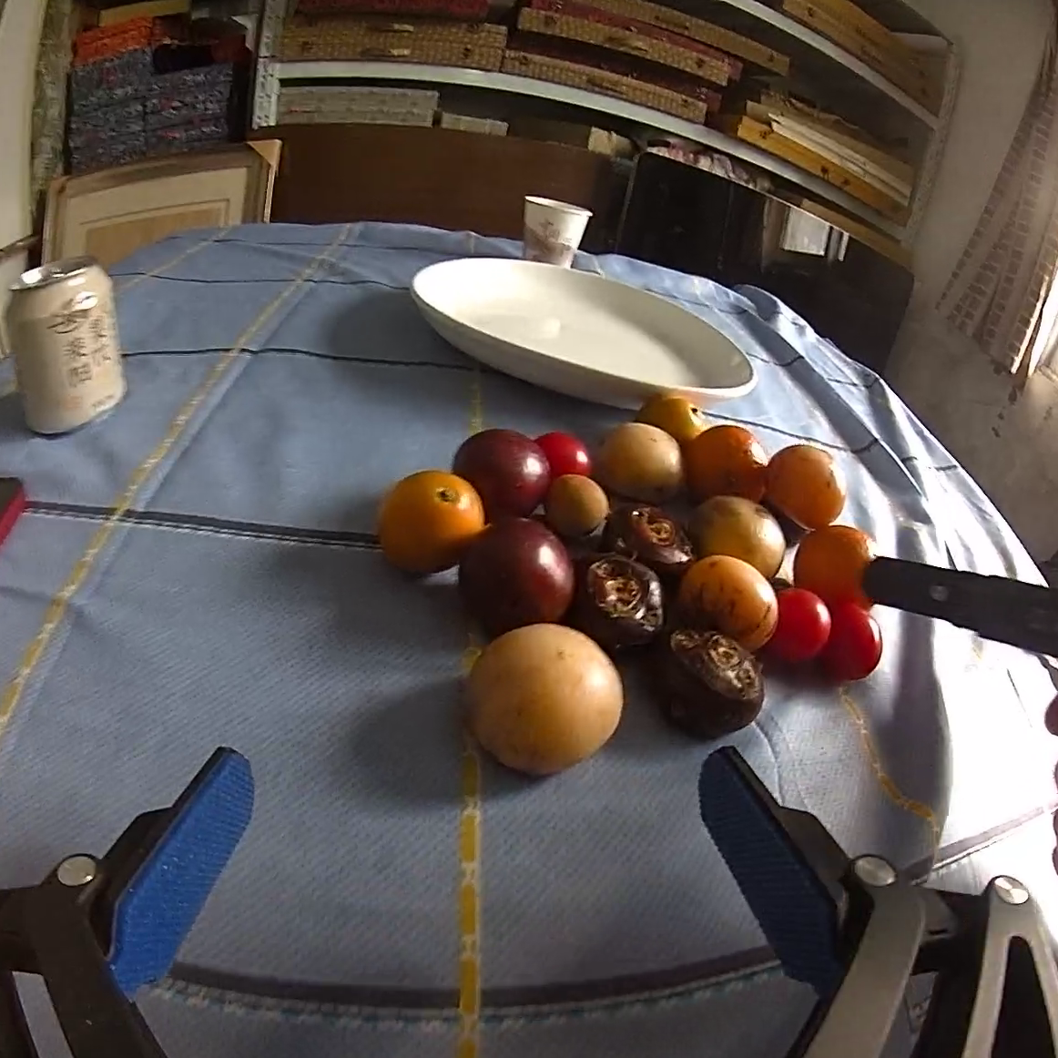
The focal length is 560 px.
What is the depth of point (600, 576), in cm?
19.7
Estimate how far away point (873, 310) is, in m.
1.189
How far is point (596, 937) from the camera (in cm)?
12.0
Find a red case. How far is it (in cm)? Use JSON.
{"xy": [9, 520], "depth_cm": 18.8}
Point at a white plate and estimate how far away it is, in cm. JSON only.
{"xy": [581, 334], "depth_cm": 40.7}
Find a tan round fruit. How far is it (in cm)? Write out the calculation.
Location: (545, 696)
Endpoints: (488, 645), (595, 751)
Span in pixels = sqrt((595 - 488)**2 + (751 - 645)**2) = 151 px
Physical span ~ 4.2 cm
Depth = focal length * physical span / span in pixels = 560 * 4.2 / 151 = 15.6 cm
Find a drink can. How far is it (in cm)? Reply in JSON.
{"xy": [60, 314], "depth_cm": 19.4}
